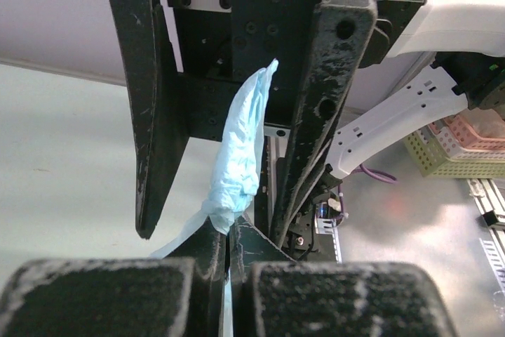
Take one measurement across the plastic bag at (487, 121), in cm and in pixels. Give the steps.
True span ≈ 5.2 cm
Endpoints: (476, 132), (497, 113)
Apparent span = √((497 − 476)² + (132 − 113)²) = 28 px
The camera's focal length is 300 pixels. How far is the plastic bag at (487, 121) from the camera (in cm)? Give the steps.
Distance = focal length × true span / apparent span = 300 × 5.2 / 28 = 55.7 cm
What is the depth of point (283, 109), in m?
0.173
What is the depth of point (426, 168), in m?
0.696
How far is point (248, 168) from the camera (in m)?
0.120
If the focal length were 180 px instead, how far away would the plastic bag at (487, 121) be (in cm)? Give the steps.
Distance = focal length × true span / apparent span = 180 × 5.2 / 28 = 33.4 cm
